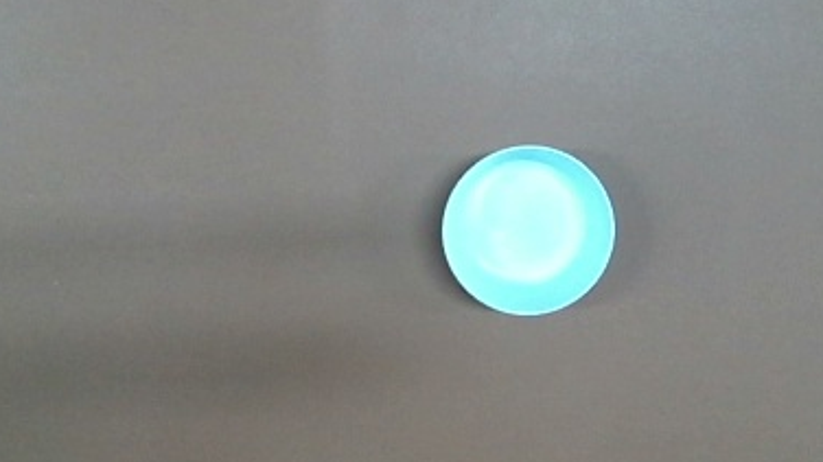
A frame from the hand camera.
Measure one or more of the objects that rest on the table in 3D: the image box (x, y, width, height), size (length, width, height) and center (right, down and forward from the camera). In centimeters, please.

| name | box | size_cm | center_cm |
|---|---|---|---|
| light blue round cup | [442, 145, 173, 170] | [12.0, 11.8, 2.8] | [8.5, -0.2, 62.3] |

